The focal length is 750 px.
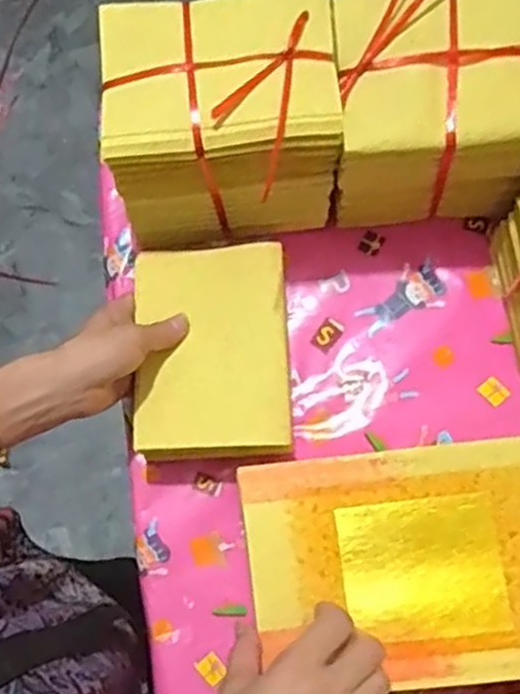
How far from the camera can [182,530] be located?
0.591 m

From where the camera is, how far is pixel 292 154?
20.85 inches

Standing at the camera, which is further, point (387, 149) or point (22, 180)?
point (22, 180)

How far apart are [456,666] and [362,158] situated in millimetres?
350

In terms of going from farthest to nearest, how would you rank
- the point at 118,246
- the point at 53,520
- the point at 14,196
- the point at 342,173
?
the point at 14,196 > the point at 53,520 > the point at 118,246 > the point at 342,173

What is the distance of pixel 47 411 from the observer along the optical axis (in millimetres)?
490

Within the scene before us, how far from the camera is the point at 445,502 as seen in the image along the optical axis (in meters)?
0.519

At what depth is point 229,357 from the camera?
57.5cm

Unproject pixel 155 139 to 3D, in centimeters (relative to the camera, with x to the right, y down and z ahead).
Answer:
(-7.0, -13.8, 51.3)

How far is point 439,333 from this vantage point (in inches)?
24.76

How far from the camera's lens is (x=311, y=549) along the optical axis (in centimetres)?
51.3

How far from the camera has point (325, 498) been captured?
0.519 meters

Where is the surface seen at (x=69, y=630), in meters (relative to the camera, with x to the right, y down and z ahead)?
(-0.125, 0.186, 0.476)

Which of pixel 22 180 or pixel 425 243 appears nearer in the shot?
pixel 425 243

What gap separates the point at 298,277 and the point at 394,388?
0.121 m

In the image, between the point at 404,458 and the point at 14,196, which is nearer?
the point at 404,458

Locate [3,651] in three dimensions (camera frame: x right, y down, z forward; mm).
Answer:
(-145, 173, 407)

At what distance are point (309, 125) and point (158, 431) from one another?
23.8 cm

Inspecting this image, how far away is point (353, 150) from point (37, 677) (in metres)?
0.392

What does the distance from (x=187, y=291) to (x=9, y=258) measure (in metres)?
0.965

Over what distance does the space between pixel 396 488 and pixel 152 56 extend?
34.0 cm

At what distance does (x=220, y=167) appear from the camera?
1.777ft

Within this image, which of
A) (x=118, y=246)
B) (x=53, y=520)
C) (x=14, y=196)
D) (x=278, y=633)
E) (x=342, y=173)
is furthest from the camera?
(x=14, y=196)
